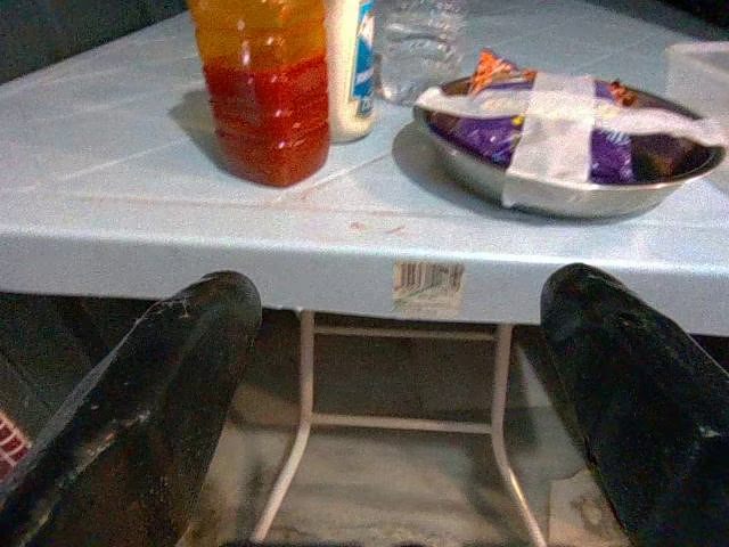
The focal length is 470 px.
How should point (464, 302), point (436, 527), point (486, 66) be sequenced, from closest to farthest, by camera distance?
point (464, 302) → point (486, 66) → point (436, 527)

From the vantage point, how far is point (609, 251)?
212 mm

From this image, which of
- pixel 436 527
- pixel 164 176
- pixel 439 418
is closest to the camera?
pixel 164 176

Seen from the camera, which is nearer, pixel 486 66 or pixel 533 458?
pixel 486 66

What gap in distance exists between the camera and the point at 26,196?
248 mm

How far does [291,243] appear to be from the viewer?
21.5 centimetres

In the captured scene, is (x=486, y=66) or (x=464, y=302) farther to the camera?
(x=486, y=66)

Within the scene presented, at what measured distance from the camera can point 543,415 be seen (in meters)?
0.929

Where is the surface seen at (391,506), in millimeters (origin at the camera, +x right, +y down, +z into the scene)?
(41, 414, 815)

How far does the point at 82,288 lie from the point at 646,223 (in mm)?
287

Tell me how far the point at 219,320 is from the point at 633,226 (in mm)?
218

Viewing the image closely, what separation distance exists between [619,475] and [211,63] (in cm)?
23.4

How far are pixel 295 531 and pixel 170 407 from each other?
84.3 centimetres

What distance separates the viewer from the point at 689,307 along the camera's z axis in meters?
0.211

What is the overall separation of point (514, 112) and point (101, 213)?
0.227 m

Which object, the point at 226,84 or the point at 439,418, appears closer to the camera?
the point at 226,84

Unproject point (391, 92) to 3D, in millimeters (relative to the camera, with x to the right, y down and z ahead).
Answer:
(18, -141, 362)

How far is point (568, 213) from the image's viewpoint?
22.3cm

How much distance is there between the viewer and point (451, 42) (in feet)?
1.103

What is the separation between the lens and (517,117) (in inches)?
9.96

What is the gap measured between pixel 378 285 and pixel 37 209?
0.594 ft

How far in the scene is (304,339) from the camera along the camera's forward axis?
2.568ft

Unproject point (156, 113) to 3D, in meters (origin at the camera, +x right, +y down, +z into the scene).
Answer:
(-0.162, -0.122, 0.351)
